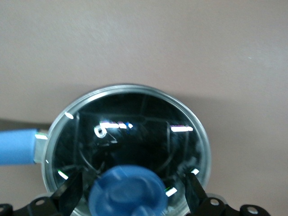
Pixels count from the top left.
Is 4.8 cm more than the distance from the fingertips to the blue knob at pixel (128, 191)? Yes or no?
Yes
